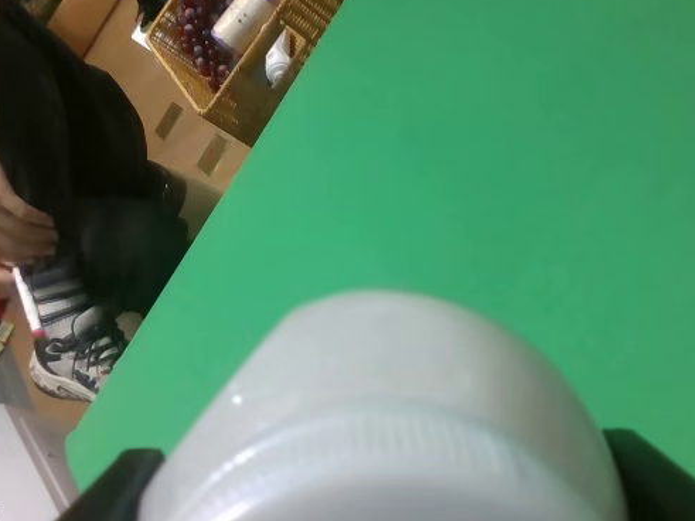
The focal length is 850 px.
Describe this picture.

A rounded whitish object fills the bottom of the view in front of a plain green surface, with a seated person in dark clothes and a wicker basket holding grapes beyond it on the left.

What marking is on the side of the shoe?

Dark stripes

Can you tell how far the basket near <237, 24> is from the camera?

The distance from the camera to the basket near <237, 24> is 1171 millimeters.

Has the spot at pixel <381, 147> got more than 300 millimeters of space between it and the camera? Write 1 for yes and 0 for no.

1

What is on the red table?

The tabletop is green, not red, and no objects can be seen resting on it.

